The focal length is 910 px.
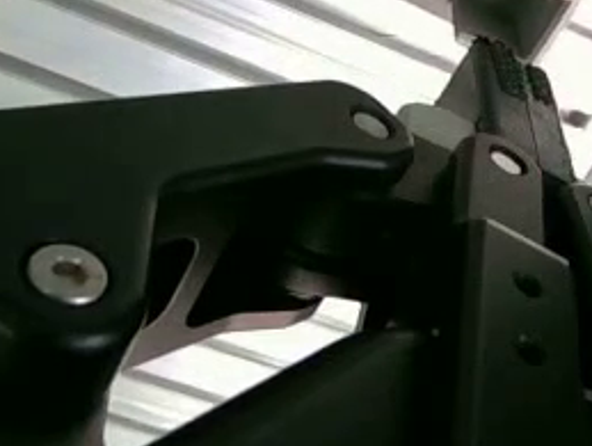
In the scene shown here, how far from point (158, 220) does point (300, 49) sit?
0.986 ft

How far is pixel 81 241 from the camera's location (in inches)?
3.20

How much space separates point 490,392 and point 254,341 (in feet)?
1.373

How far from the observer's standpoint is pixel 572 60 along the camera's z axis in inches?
14.57

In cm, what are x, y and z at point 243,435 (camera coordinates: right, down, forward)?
(-0.4, 1.6, 7.3)

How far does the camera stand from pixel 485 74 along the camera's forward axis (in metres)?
0.153

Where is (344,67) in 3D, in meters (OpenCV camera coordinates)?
(0.021, -0.067, 0.386)

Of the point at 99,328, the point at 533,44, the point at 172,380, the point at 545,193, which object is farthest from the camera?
the point at 172,380

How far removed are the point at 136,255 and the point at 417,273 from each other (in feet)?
0.130

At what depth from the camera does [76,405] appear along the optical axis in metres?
0.079

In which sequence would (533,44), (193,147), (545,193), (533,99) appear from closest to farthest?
(193,147)
(545,193)
(533,99)
(533,44)

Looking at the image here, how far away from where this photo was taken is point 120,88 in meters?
0.404

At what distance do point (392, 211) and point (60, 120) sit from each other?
0.133ft

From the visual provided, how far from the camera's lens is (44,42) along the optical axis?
39.5cm

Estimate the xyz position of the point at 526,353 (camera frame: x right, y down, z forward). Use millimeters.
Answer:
(22, 12, 85)

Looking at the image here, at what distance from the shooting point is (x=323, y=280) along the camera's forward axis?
11.4 cm

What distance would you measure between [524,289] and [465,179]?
2.1cm

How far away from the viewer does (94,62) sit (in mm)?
399

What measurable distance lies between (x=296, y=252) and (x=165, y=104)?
24mm

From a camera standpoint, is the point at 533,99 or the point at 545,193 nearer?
the point at 545,193

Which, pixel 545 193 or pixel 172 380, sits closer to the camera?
pixel 545 193

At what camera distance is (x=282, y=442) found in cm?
7.3

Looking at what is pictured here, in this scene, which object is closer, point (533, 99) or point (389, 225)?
point (389, 225)
